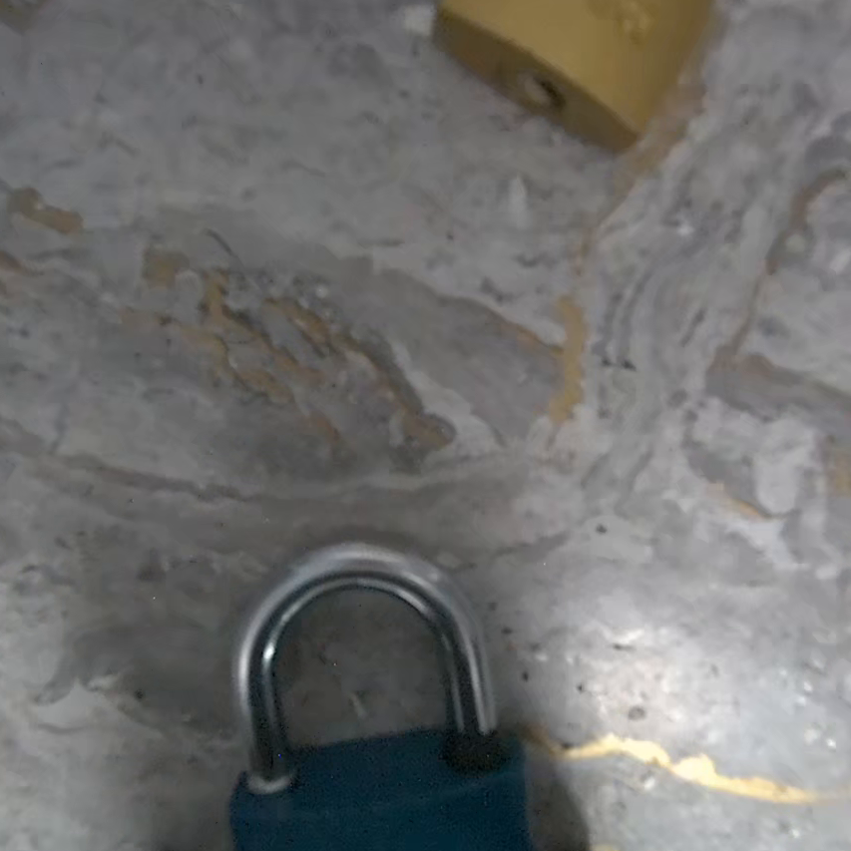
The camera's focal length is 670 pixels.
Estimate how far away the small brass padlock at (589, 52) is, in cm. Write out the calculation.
Real size: about 2.5 cm
Opposite edges: (449, 52), (691, 52)
Apparent size = 691 - 449 = 242 px
Distance from the camera = focal length * real size / apparent size = 670 * 2.5 / 242 = 6.9 cm
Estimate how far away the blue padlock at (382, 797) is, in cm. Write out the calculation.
Real size: about 3.6 cm
Opposite edges: (230, 818), (524, 779)
Apparent size = sqrt((524 - 230)^2 + (818 - 779)^2) = 297 px
Distance from the camera = focal length * real size / apparent size = 670 * 3.6 / 297 = 8.1 cm
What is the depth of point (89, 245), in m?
0.08
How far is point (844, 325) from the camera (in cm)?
8.0
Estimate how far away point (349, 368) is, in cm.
8.2
